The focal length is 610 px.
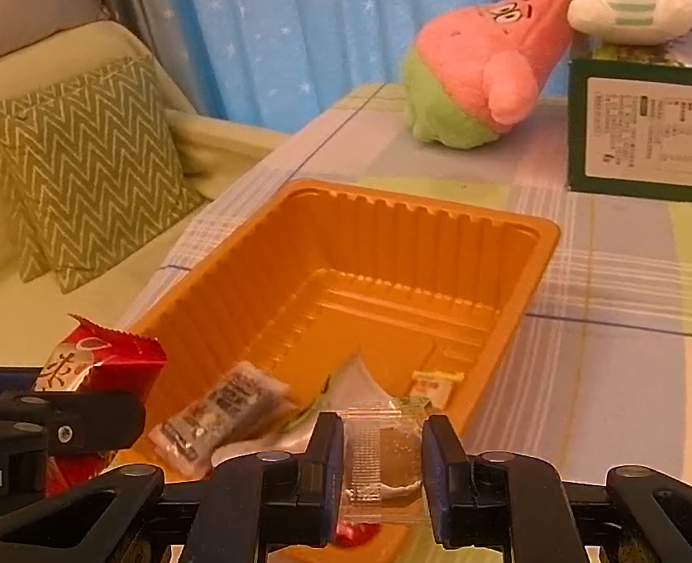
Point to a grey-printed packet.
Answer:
(223, 413)

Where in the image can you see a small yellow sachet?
[436, 386]

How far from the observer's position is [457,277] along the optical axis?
443 mm

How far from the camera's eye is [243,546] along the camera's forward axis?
71mm

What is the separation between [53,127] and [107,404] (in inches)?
43.59

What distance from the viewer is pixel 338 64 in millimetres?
1189

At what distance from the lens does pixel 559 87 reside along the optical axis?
68.9cm

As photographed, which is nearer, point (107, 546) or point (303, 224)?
point (107, 546)

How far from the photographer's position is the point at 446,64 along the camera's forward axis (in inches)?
23.31

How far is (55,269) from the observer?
1.176 metres

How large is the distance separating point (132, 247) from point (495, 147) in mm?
863

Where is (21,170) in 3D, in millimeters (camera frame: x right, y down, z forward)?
(-645, -218, 1093)

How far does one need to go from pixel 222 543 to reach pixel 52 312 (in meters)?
1.181

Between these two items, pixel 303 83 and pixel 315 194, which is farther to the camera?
pixel 303 83

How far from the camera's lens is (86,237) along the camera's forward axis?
1.176 m

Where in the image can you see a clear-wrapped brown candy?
[384,459]

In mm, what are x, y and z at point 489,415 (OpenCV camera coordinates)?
(86, 81, 364)

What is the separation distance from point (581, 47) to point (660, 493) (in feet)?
1.674

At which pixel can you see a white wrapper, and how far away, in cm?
[351,380], 36.6 cm

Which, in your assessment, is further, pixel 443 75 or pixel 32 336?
pixel 32 336

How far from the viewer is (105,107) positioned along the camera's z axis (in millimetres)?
1170
